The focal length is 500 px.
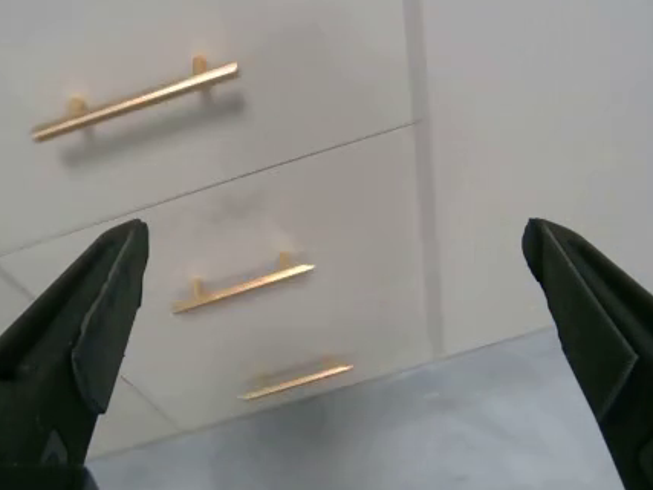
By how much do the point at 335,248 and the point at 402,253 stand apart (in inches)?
3.36

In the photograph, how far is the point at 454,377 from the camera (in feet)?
2.726

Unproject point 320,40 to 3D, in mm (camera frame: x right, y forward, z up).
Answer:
(-5, 375, 154)

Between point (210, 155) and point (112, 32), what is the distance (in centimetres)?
12.1

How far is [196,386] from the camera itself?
0.669 m

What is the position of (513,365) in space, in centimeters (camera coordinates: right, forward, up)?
(30.2, 82.5, -19.5)

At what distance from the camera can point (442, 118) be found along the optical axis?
45.8cm

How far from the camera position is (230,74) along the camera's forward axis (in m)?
0.343

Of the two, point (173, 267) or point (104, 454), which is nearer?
point (173, 267)

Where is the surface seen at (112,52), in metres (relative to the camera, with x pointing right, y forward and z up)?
(-0.148, 0.337, 0.133)

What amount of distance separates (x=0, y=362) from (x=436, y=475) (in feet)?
2.597

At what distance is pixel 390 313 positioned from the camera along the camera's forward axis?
658 mm

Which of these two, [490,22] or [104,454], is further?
[104,454]

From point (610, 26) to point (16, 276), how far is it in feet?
1.883

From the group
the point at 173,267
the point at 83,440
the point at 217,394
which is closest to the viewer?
the point at 83,440

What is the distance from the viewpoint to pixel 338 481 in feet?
2.552

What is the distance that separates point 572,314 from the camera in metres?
0.104

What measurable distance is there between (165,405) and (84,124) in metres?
0.462

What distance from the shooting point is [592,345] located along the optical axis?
96 millimetres

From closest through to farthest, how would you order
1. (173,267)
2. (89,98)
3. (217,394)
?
(89,98), (173,267), (217,394)

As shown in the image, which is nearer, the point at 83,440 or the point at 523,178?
the point at 83,440

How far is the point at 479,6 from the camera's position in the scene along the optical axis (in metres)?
0.391

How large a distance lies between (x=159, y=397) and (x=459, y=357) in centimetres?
48.2
